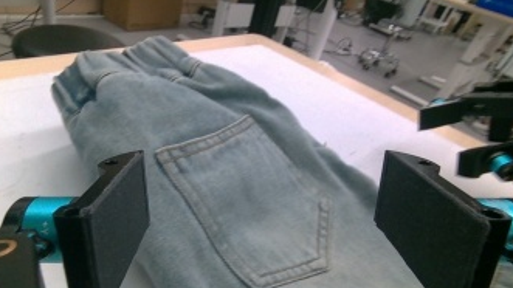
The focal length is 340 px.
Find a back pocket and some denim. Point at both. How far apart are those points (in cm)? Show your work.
Back pocket: pixel (261, 211), depth ≈ 21.3 cm
Denim: pixel (281, 276), depth ≈ 19.4 cm
Difference in the image plane ≈ 3.6 cm
Depth difference = 21.3 − 19.4 = 1.9 cm
Distance = √(difference in the image plane² + depth difference²) = √(3.6² + 1.9²) = 4.1 cm
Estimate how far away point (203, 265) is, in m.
0.173
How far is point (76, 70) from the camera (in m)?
0.216
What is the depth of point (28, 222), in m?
0.075
